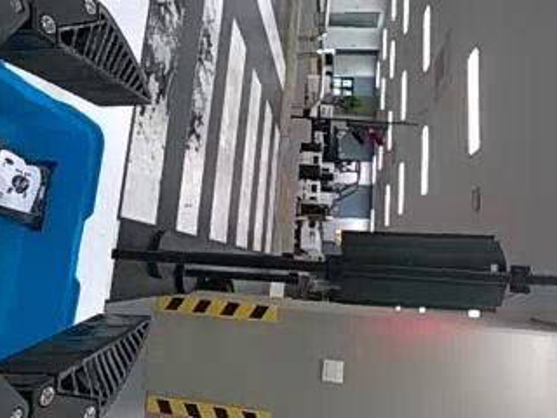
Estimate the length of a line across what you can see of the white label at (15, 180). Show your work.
Real size ≈ 5.2 cm
Edge pixels: (3, 206), (24, 162)
Apparent size = √((24 − 3)² + (206 − 162)²) = 49 px
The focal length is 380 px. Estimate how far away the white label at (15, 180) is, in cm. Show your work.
Distance = focal length × real size / apparent size = 380 × 5.2 / 49 = 40.3 cm
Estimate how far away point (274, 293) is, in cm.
727.1
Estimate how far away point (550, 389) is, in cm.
211.6
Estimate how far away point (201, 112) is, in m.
3.086
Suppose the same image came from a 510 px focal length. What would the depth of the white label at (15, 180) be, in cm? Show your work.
Distance = focal length × real size / apparent size = 510 × 5.2 / 49 = 54.1 cm
